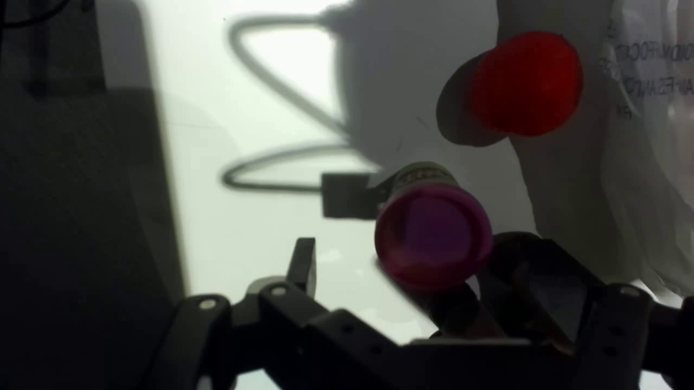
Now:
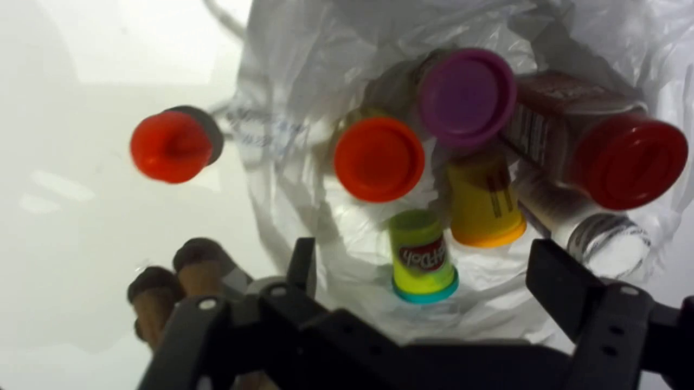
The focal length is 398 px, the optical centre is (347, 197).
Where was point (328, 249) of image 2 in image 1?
out of view
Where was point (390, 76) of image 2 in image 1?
out of view
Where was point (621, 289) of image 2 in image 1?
on the gripper
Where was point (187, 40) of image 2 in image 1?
out of view
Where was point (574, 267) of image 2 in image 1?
on the gripper
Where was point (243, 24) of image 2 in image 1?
out of view
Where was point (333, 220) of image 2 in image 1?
out of view
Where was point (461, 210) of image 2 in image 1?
out of view
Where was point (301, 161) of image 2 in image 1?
out of view
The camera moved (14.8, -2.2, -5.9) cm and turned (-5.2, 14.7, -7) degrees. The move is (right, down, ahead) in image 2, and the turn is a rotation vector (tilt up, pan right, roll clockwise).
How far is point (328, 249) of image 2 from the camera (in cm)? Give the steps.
Same point in image 1: out of view, so can't triangulate
Estimated depth ≈ 30.1 cm
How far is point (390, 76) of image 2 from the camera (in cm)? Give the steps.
Same point in image 1: out of view, so can't triangulate
Estimated depth ≈ 24.6 cm
